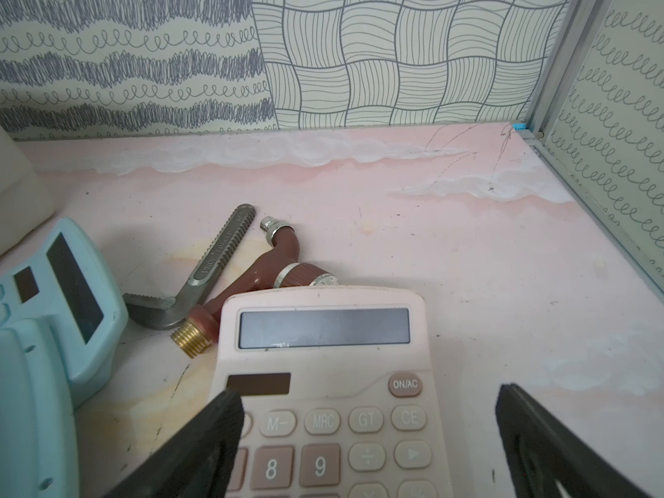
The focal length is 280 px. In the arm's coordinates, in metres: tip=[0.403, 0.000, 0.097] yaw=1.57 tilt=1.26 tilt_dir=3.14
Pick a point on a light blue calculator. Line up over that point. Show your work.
Light blue calculator: at (51, 313)
Going straight down, the gripper lands at: (366, 445)
Offset right in the image ~ -0.197 m
Offset up in the image ~ 0.061 m
Image right, in the arm's axes = (cos(yaw), sin(yaw)) = (cos(1.57), sin(1.57)) = (0.001, 1.000)
Image up, in the arm's axes = (-sin(yaw), cos(yaw)) = (-1.000, 0.001)
Move = offset right * image right + offset up * image up = -0.197 * (0.001, 1.000) + 0.061 * (-1.000, 0.001) = (-0.061, -0.197) m
Target = tip + move = (0.403, 0.000) + (-0.061, -0.197) = (0.342, -0.197) m
Distance to move = sqrt((-0.061)**2 + (-0.197)**2) = 0.206 m
Lined up before the move (within 0.02 m)? 0.206 >= 0.02, so no
